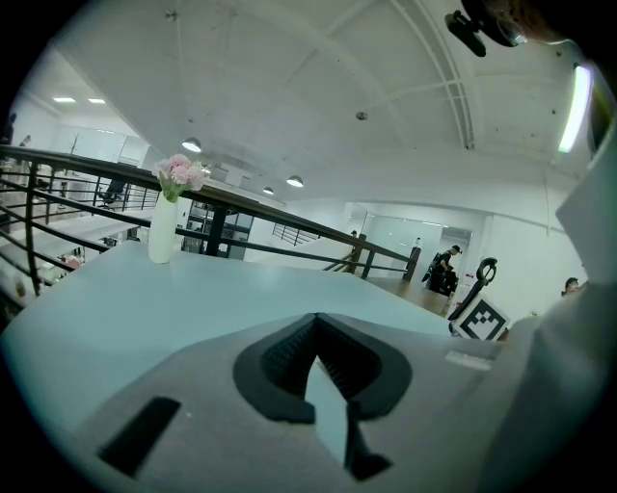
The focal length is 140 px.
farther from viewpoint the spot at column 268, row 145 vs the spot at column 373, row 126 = spot at column 268, row 145
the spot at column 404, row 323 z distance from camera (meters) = 0.4
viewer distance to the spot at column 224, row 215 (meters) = 0.7
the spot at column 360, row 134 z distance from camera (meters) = 2.9
